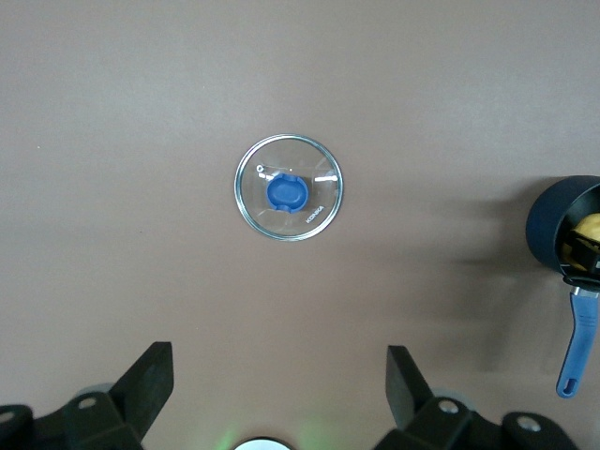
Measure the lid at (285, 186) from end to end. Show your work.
Actual span ~ 16.9 cm
Edges: (236, 180), (341, 194)
Span in the image = sqrt((341 - 236)**2 + (194 - 180)**2) = 106 px
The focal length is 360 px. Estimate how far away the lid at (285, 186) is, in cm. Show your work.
Depth = focal length * actual span / span in the image = 360 * 16.9 / 106 = 57.4 cm
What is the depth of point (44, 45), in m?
0.542
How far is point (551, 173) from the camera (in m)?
0.571
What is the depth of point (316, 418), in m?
0.678
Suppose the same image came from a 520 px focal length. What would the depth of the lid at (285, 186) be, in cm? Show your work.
Depth = focal length * actual span / span in the image = 520 * 16.9 / 106 = 82.9 cm
